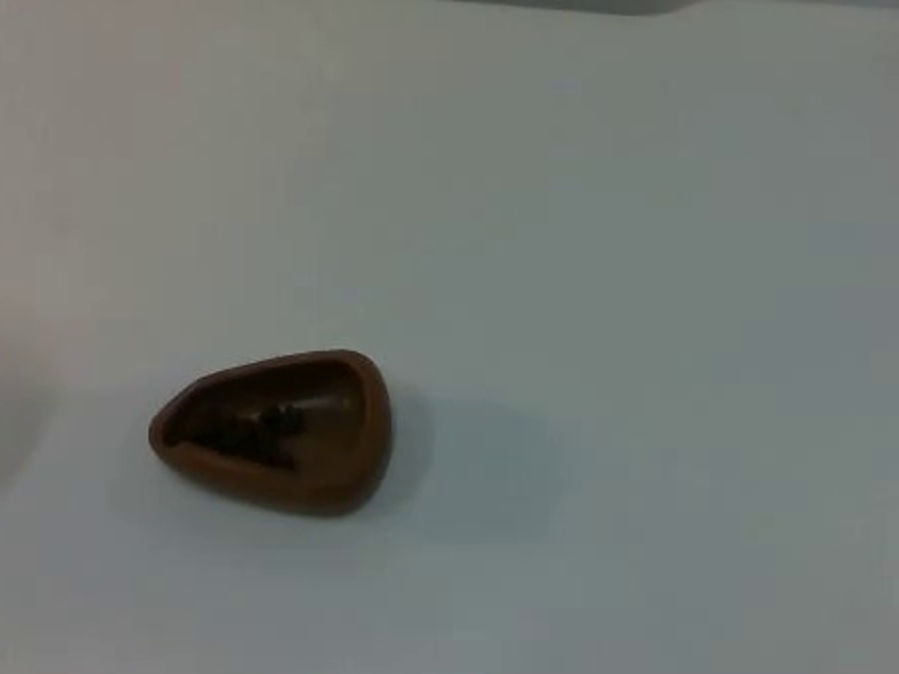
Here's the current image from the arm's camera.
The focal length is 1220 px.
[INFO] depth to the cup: 501 mm
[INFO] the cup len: 97 mm
